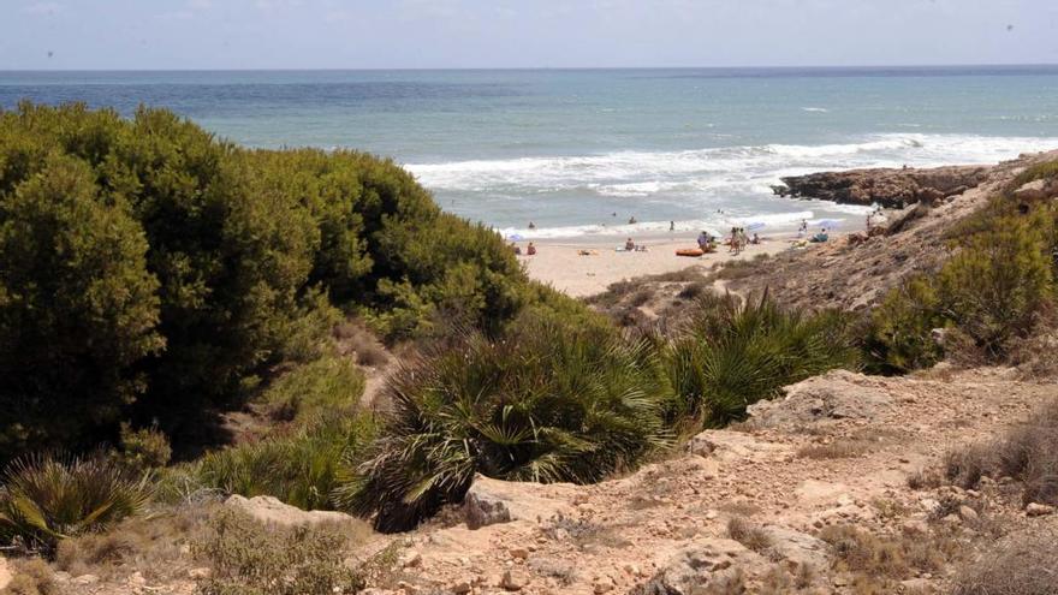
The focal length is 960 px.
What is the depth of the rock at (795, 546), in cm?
516.4
